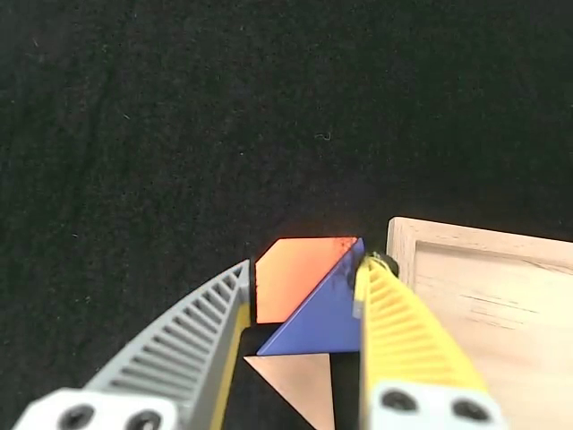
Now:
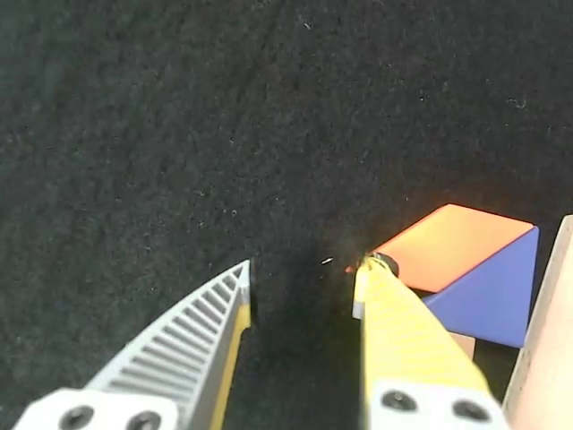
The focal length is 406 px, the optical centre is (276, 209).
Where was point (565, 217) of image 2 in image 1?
[391, 220]
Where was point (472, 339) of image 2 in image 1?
[326, 354]
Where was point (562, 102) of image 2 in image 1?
[364, 125]
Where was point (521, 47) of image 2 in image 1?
[317, 88]
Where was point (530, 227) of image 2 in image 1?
[354, 240]
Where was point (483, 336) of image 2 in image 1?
[335, 349]
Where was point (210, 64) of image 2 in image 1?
[44, 171]
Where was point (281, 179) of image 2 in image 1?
[128, 256]
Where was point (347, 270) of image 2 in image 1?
hidden
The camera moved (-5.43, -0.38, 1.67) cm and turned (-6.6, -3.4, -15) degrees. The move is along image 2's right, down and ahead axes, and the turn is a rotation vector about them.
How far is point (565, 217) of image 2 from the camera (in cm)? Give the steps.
Same point in image 1: (391, 220)
Lens distortion: small
With the camera's turn undone = (391, 220) rotated by (6.6, 3.4, 15) degrees = (416, 207)
Disparity in x = 416 - 565 = -149 px
Pixels from centre = 416 - 276 = 140 px
Depth = (focal length * move right - pixels from centre * move ahead) / disparity = (406 * (-5.43) - 140 * 1.67) / (-149) = (-2204.58 - 233.8) / (-149) = -2438.38 / (-149) = 16.4 cm
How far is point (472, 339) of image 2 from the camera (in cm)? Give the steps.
Same point in image 1: (326, 354)
Lens distortion: small
With the camera's turn undone = (326, 354) rotated by (6.6, 3.4, 15) degrees = (316, 315)
Disparity in x = 316 - 472 = -156 px
Pixels from centre = 316 - 276 = 40 px
Depth = (focal length * move right - pixels from centre * move ahead) / disparity = (406 * (-5.43) - 40 * 1.67) / (-156) = (-2204.58 - 66.8) / (-156) = -2271.38 / (-156) = 14.6 cm
